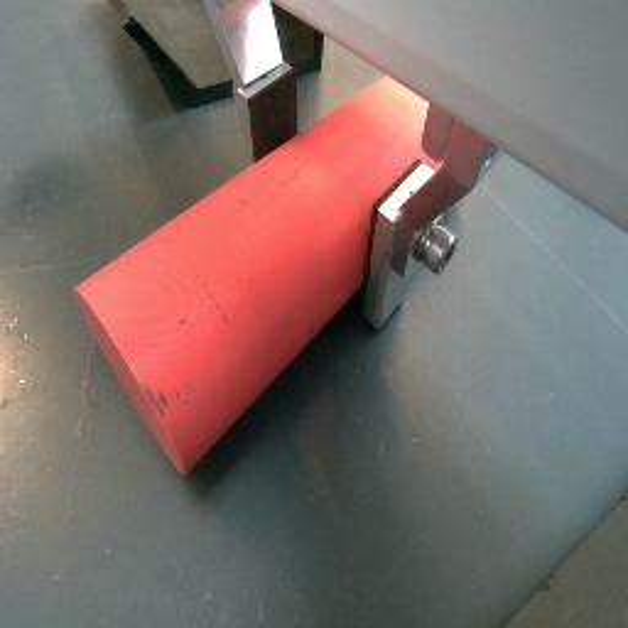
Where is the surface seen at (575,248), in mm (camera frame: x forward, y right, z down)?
(165, 117, -21)

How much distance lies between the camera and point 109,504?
103mm

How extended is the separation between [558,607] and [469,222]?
0.380 feet

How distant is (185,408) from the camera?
8.8 centimetres

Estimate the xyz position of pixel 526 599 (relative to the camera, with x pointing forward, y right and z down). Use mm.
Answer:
(98, 57, 56)

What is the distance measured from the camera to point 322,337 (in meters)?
0.13

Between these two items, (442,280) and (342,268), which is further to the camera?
(442,280)

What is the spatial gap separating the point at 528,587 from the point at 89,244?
0.553ft

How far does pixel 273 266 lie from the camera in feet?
0.33

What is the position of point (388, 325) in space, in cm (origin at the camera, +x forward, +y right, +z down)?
(13.8, 3.0, 0.3)

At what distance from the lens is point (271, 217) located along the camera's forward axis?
103mm

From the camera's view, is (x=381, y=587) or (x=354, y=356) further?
(x=354, y=356)

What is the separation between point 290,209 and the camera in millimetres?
106

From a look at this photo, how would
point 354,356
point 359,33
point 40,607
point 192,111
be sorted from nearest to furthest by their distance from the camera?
point 359,33 → point 40,607 → point 354,356 → point 192,111

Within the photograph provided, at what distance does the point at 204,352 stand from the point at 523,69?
0.238 feet

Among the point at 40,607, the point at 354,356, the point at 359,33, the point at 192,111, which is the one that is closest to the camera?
the point at 359,33

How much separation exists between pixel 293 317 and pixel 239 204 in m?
0.03

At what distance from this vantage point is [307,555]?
0.10 meters

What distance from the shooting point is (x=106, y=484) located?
106 millimetres

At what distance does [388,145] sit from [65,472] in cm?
12.3

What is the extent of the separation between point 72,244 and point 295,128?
0.305 ft

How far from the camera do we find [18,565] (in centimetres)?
9.5
